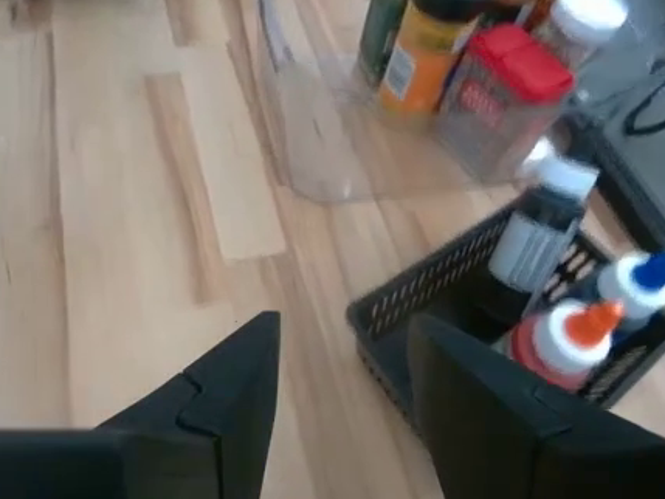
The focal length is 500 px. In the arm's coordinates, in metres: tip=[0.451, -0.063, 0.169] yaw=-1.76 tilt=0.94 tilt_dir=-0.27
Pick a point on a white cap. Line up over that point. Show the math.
White cap: pixel (568, 177)
Going straight down, the gripper lands at: (288, 466)
Offset right in the picture ≈ 0.140 m
Offset up in the picture ≈ 0.132 m
Picture right, in the arm's axes = (cos(yaw), sin(yaw)) = (cos(-1.76), sin(-1.76)) = (-0.188, -0.982)
Picture up, in the arm's axes = (-sin(yaw), cos(yaw)) = (0.982, -0.188)
Move = offset right · picture right + offset up · picture up = 0.140 · (-0.188, -0.982) + 0.132 · (0.982, -0.188) = (0.103, -0.162) m
Target = tip + move = (0.451, -0.063) + (0.103, -0.162) = (0.554, -0.225) m
Distance to move = √(0.103² + (-0.162)²) = 0.192 m
Lined up to begin with (within 0.02 m)? 0.192 ≥ 0.02, so no
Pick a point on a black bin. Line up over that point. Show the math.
Black bin: pixel (437, 289)
Going straight down, the gripper lands at: (288, 466)
Offset right in the picture ≈ 0.088 m
Offset up in the picture ≈ 0.100 m
Picture right, in the arm's axes = (cos(yaw), sin(yaw)) = (cos(-1.76), sin(-1.76)) = (-0.188, -0.982)
Picture up, in the arm's axes = (-sin(yaw), cos(yaw)) = (0.982, -0.188)
Move = offset right · picture right + offset up · picture up = 0.088 · (-0.188, -0.982) + 0.100 · (0.982, -0.188) = (0.082, -0.105) m
Target = tip + move = (0.451, -0.063) + (0.082, -0.105) = (0.533, -0.168) m
Distance to move = √(0.082² + (-0.105)²) = 0.133 m
Lined up to begin with (within 0.02 m)? 0.133 ≥ 0.02, so no
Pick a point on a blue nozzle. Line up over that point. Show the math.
Blue nozzle: pixel (664, 265)
Going straight down, the gripper lands at: (288, 466)
Offset right in the picture ≈ 0.153 m
Offset up in the picture ≈ 0.065 m
Picture right, in the arm's axes = (cos(yaw), sin(yaw)) = (cos(-1.76), sin(-1.76)) = (-0.188, -0.982)
Picture up, in the arm's axes = (-sin(yaw), cos(yaw)) = (0.982, -0.188)
Move = offset right · picture right + offset up · picture up = 0.153 · (-0.188, -0.982) + 0.065 · (0.982, -0.188) = (0.035, -0.162) m
Target = tip + move = (0.451, -0.063) + (0.035, -0.162) = (0.486, -0.225) m
Distance to move = √(0.035² + (-0.162)²) = 0.166 m
Lined up to begin with (within 0.02 m)? 0.166 ≥ 0.02, so no
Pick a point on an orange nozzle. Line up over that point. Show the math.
Orange nozzle: pixel (592, 321)
Going straight down, the gripper lands at: (288, 466)
Offset right in the picture ≈ 0.112 m
Offset up in the picture ≈ 0.038 m
Picture right, in the arm's axes = (cos(yaw), sin(yaw)) = (cos(-1.76), sin(-1.76)) = (-0.188, -0.982)
Picture up, in the arm's axes = (-sin(yaw), cos(yaw)) = (0.982, -0.188)
Move = offset right · picture right + offset up · picture up = 0.112 · (-0.188, -0.982) + 0.038 · (0.982, -0.188) = (0.016, -0.117) m
Target = tip + move = (0.451, -0.063) + (0.016, -0.117) = (0.467, -0.180) m
Distance to move = √(0.016² + (-0.117)²) = 0.118 m
Lined up to begin with (within 0.02 m)? 0.118 ≥ 0.02, so no
